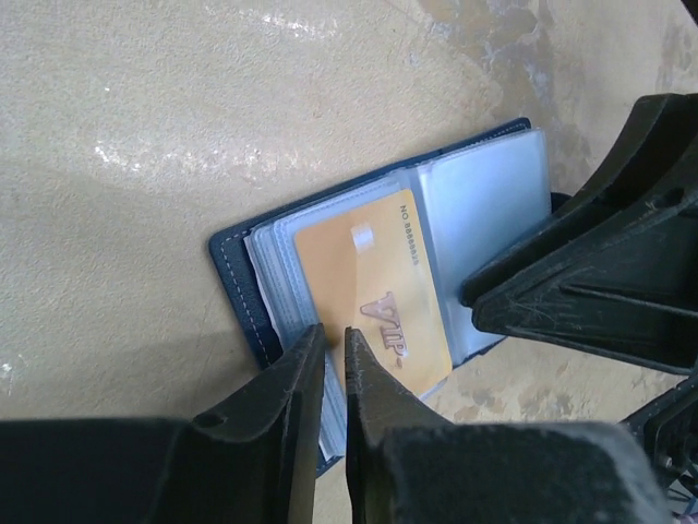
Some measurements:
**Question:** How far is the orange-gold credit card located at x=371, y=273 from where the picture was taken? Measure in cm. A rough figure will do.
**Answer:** 17 centimetres, roughly.

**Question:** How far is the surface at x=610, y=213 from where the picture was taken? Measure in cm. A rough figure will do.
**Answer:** 18 centimetres, roughly.

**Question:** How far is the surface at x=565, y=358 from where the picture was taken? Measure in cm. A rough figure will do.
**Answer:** 27 centimetres, roughly.

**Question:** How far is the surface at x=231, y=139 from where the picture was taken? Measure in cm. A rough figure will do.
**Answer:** 14 centimetres, roughly.

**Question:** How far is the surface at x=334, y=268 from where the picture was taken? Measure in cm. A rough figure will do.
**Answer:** 16 centimetres, roughly.

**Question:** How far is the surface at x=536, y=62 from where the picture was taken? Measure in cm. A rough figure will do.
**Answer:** 22 centimetres, roughly.

